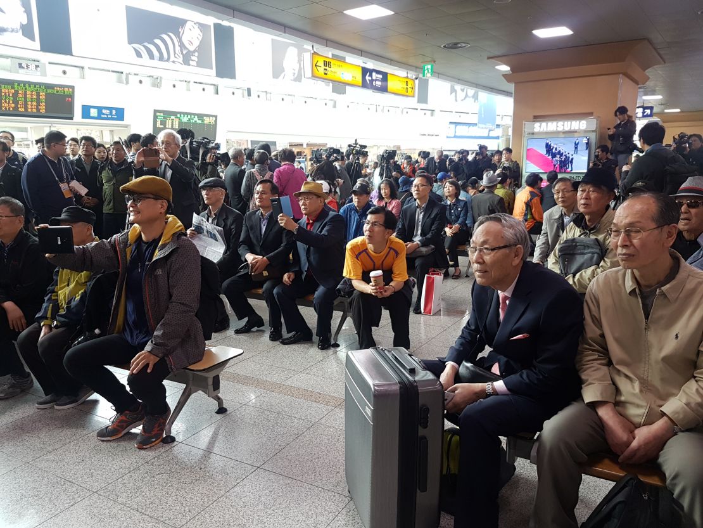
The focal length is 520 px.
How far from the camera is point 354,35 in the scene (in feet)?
32.2

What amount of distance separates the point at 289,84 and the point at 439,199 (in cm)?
1288

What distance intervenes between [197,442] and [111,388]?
60cm

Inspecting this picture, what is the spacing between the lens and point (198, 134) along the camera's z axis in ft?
51.2

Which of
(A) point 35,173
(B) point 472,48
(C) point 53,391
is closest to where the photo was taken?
(C) point 53,391

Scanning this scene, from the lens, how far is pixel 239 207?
23.9 ft

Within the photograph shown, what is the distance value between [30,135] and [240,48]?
19.9ft

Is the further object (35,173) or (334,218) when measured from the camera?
(35,173)

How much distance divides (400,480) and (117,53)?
12235mm

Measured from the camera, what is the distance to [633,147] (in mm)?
8750

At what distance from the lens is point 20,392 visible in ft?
12.1

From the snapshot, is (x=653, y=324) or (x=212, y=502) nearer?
(x=653, y=324)

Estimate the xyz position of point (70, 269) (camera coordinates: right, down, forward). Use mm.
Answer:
(-1706, 35, 3145)

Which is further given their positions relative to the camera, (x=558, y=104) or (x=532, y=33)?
(x=558, y=104)

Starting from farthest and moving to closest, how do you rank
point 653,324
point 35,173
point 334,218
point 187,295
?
point 35,173 > point 334,218 > point 187,295 > point 653,324

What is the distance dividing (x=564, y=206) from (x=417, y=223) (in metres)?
1.94

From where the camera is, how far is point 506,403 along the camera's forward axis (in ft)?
6.85

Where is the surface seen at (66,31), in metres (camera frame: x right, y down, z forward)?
(-5.33, -4.35, 9.69)

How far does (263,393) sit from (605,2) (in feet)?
25.2

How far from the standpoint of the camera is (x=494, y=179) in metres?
7.47

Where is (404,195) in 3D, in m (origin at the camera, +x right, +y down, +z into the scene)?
(0.78, -1.01, 7.63)

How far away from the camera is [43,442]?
9.85ft

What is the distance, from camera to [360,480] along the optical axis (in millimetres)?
2172
